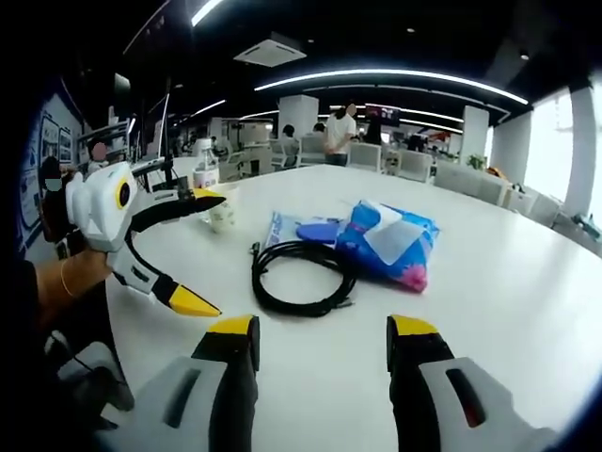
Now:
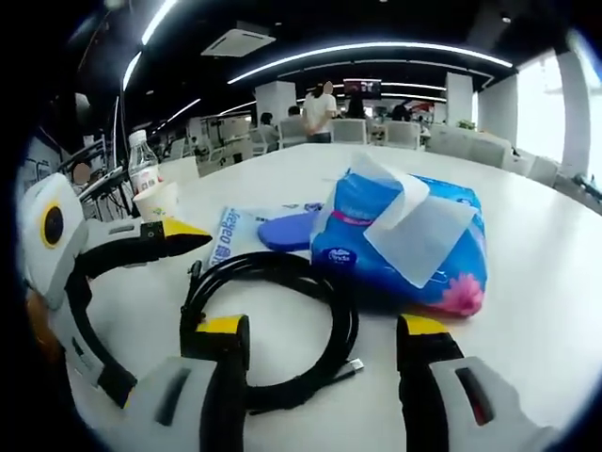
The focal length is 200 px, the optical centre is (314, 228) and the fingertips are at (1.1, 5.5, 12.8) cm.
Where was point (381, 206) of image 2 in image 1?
[373, 223]
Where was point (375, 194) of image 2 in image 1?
[371, 216]
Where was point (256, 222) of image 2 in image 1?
[295, 224]
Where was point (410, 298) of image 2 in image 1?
[384, 272]
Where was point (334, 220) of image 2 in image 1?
[349, 227]
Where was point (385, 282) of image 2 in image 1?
[372, 262]
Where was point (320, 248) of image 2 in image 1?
[340, 240]
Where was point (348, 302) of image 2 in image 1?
[353, 271]
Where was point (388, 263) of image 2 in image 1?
[374, 251]
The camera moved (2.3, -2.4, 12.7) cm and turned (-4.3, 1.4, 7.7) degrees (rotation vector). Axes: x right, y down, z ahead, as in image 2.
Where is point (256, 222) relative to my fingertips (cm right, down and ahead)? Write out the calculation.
Match in image 1: (295, 224)
Lens distortion: too large to triangulate
Depth by eye: about 26.0 cm
Right of the camera: about -7.9 cm
Down from the camera: about -0.8 cm
From the fingertips = (right, down, depth) - fingertips = (-7.9, -0.8, 26.0) - (1.1, 5.5, 12.8) = (-9.0, -6.3, 13.2) cm
Is that point where the fingertips would close? no
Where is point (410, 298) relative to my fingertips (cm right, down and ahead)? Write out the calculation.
Match in image 1: (384, 272)
Lens distortion: too large to triangulate
Depth by eye: about 13.3 cm
Right of the camera: about 7.3 cm
Down from the camera: about 5.3 cm
From the fingertips = (right, down, depth) - fingertips = (7.3, 5.3, 13.3) - (1.1, 5.5, 12.8) = (6.2, -0.2, 0.5) cm
Is that point where the fingertips would close? no
